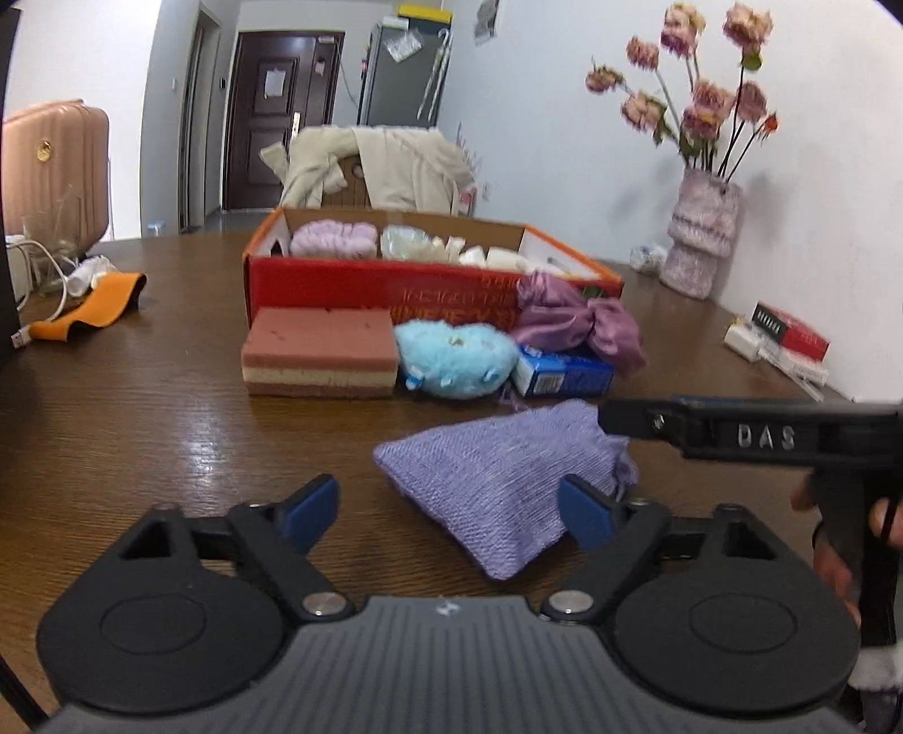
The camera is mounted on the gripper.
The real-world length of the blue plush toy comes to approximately 7.7 cm.
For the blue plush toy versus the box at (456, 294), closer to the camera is the blue plush toy.
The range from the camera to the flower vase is 61.4 cm.
